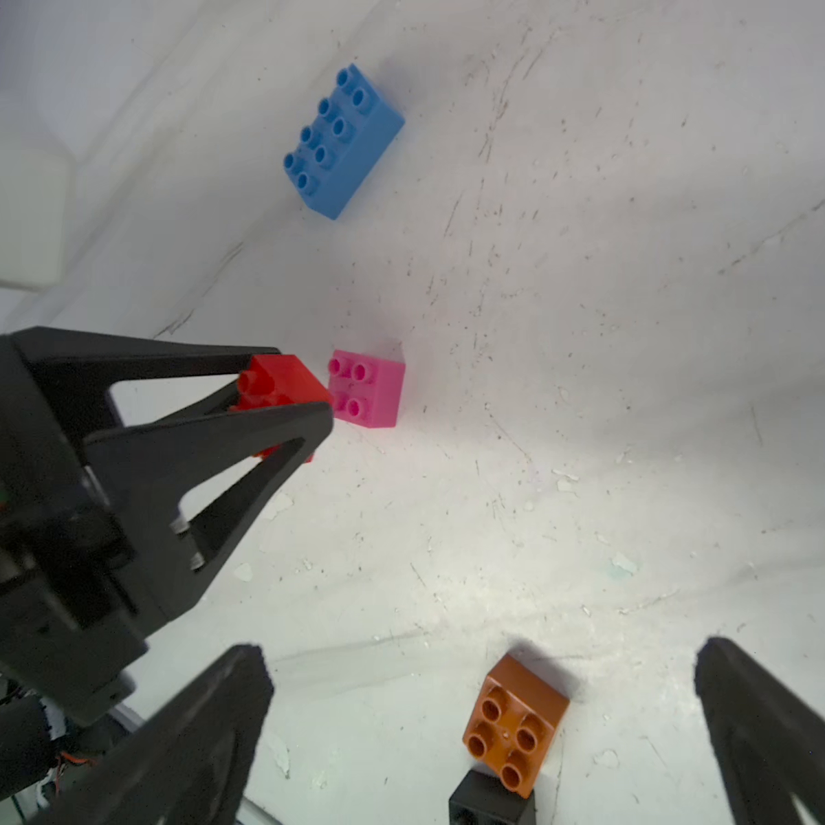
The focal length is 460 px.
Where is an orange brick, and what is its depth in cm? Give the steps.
Location: (517, 714)
Edges: (474, 708), (551, 741)
Span in the image = √((551 - 474)² + (741 - 708)²) = 84 px
Real span ≈ 3.2 cm
Depth = focal length × real span / span in the image = 460 × 3.2 / 84 = 17.5 cm
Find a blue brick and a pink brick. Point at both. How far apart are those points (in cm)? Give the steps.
Blue brick: at (353, 130), depth ≈ 23.9 cm
Pink brick: at (366, 379), depth ≈ 22.2 cm
Difference across the image ≈ 12.1 cm
Depth difference = 23.9 - 22.2 = 1.7 cm
Straight-line distance = √(difference across the image² + depth difference²) = √(12.1² + 1.7²) = 12.2 cm
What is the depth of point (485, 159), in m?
0.22
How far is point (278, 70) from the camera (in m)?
0.30
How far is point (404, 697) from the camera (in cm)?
23.3
